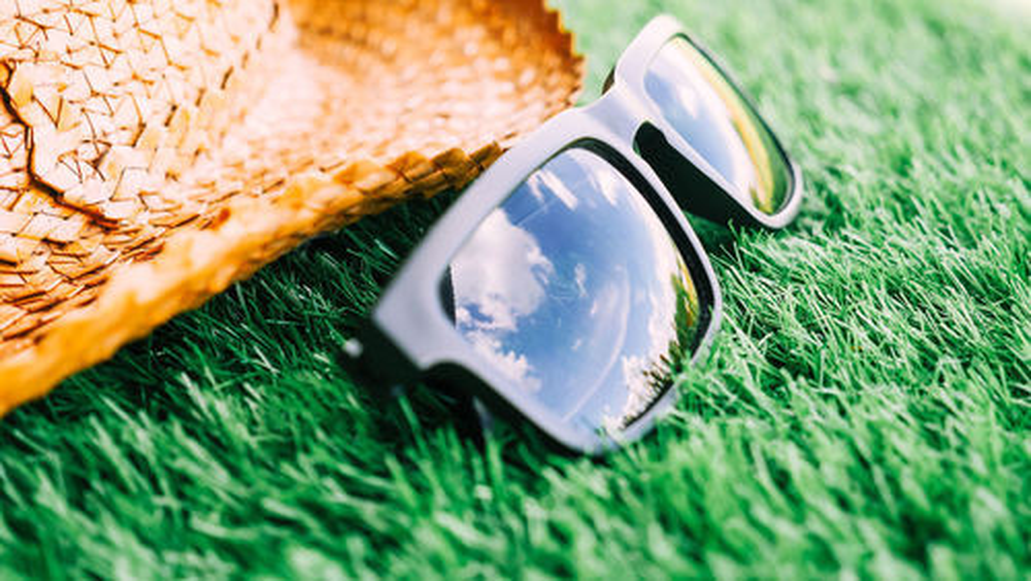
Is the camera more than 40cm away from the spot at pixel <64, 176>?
no

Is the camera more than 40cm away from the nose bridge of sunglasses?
no

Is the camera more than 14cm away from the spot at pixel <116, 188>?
yes

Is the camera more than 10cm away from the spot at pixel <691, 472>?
yes

